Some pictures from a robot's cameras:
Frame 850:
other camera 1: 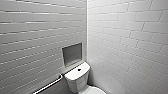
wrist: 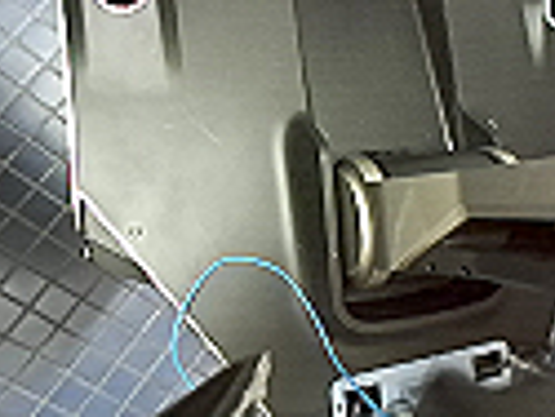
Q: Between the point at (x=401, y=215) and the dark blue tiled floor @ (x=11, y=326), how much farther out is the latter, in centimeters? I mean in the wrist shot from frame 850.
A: 33.5 cm.
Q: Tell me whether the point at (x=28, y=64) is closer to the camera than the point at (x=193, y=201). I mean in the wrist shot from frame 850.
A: No.
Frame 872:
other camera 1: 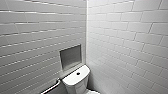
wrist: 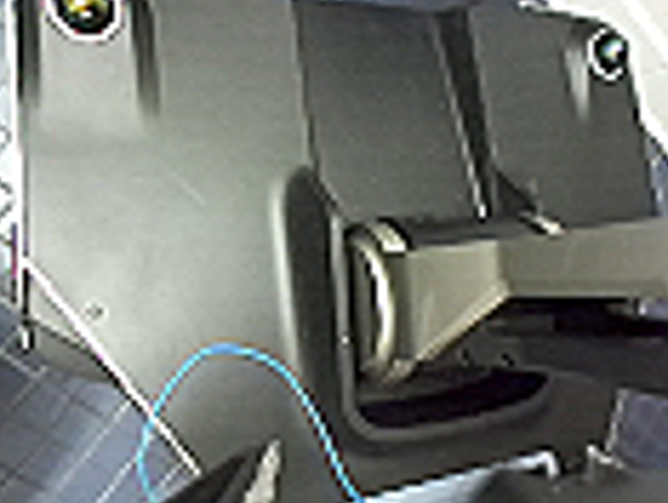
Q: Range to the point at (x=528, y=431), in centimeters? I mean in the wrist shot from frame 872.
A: 47.2 cm.
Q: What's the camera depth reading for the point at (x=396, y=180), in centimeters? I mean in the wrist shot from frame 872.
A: 50.3 cm.
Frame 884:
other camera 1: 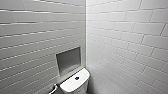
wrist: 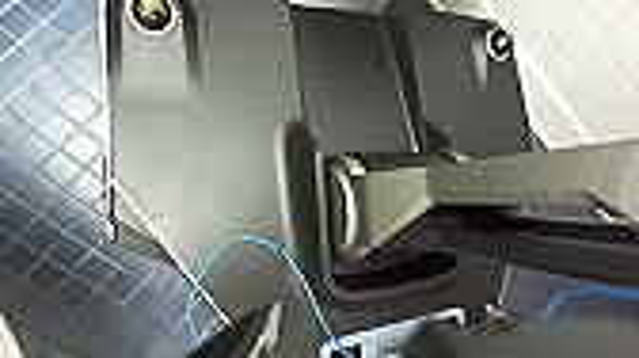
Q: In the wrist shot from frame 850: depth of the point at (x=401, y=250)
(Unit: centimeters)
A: 29.9 cm.
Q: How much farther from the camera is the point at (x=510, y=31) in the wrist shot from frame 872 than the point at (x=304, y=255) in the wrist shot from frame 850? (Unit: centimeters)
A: 16.7 cm.
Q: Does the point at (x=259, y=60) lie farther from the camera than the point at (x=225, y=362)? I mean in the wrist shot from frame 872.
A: Yes.
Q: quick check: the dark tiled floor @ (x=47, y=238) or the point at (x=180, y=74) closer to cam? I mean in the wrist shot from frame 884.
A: The point at (x=180, y=74).
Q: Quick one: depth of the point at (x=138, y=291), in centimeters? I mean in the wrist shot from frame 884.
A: 63.3 cm.
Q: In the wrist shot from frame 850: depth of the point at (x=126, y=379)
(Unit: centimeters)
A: 66.3 cm.
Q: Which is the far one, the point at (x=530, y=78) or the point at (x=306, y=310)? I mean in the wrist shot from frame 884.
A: The point at (x=530, y=78).
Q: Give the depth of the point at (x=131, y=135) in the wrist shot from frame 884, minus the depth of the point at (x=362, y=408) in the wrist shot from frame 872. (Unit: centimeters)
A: -6.8 cm.
